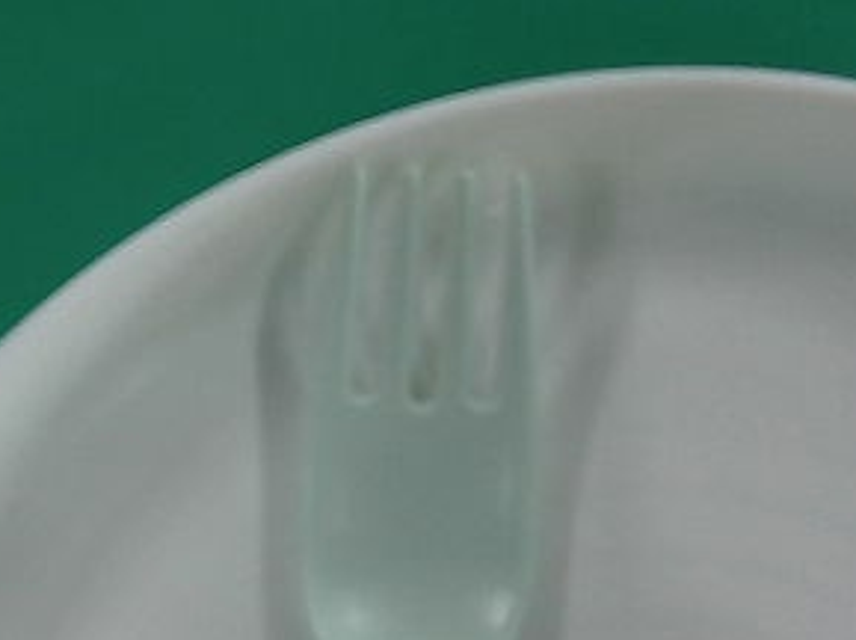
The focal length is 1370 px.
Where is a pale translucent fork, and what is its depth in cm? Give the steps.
Position in the image: (422, 389)
Opposite edges: (303, 611), (525, 611)
Apparent size = 525 - 303 = 222 px
Physical size: about 2.4 cm
Depth = focal length * physical size / apparent size = 1370 * 2.4 / 222 = 14.8 cm
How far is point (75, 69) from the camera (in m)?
0.15
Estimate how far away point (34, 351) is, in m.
0.13
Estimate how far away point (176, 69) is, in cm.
15.0
